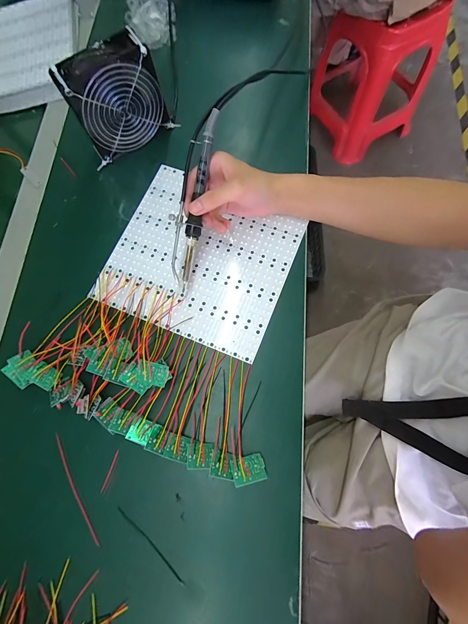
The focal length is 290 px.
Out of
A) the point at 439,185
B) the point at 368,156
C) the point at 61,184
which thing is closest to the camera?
the point at 439,185

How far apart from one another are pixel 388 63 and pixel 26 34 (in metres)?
1.060

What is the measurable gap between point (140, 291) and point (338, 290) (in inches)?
35.89

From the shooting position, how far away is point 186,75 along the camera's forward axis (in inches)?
19.37

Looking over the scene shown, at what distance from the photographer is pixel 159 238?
1.354ft

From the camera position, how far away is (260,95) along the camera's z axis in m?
0.434

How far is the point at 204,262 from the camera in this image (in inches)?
15.80

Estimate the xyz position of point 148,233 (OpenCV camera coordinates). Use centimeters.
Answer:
(-12.2, -11.2, 41.7)

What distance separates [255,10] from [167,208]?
0.437 m

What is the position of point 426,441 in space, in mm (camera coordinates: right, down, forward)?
(258, 174, 391)

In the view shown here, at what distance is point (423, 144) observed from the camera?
133.2 centimetres

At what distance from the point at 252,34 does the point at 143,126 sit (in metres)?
0.292

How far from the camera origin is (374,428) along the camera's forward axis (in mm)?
430

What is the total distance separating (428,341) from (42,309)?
54.0 cm

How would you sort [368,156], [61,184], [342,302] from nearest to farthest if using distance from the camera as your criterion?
1. [61,184]
2. [342,302]
3. [368,156]

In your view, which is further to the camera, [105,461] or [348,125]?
[348,125]

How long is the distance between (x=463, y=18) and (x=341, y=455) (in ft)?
7.587

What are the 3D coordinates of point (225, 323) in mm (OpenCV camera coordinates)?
(-11, 15, 376)

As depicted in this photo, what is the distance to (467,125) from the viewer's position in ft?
4.508

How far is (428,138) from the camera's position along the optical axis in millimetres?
1352

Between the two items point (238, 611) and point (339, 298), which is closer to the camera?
point (238, 611)

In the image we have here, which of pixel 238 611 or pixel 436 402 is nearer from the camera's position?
pixel 238 611

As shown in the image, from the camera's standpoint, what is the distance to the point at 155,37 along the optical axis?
507 mm
